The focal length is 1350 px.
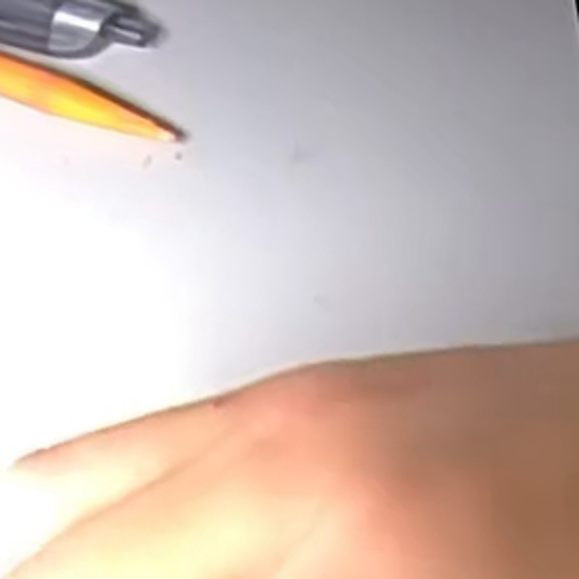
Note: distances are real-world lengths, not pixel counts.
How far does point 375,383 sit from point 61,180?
0.126 metres

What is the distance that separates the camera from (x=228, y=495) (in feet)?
0.576

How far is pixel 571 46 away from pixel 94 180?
0.110 m

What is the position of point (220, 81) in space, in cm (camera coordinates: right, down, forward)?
(-1.6, -4.7, 30.1)

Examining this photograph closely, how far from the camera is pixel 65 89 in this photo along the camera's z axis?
29.3cm

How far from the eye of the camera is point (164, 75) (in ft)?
0.982

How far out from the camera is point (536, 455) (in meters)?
0.164

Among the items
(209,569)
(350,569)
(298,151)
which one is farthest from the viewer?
(298,151)

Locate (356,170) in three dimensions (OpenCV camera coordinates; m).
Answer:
(0.014, -0.025, 0.285)

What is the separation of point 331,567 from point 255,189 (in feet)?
0.467

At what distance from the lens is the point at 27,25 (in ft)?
0.999

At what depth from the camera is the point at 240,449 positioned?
0.179 m

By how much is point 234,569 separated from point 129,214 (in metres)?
0.126

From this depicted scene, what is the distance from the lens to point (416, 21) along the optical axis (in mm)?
306

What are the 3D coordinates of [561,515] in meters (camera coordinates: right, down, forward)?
(0.032, 0.026, 0.161)

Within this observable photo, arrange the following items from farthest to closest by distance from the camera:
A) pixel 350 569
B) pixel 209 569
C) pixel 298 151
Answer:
pixel 298 151 > pixel 209 569 > pixel 350 569

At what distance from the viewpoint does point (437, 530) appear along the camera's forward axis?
155mm

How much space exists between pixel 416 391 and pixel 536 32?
14.9 cm

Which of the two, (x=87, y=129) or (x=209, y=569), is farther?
(x=87, y=129)

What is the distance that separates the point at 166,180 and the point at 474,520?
0.149 meters

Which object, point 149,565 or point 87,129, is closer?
point 149,565

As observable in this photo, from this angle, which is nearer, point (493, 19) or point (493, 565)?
point (493, 565)

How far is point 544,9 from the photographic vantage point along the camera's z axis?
12.13 inches
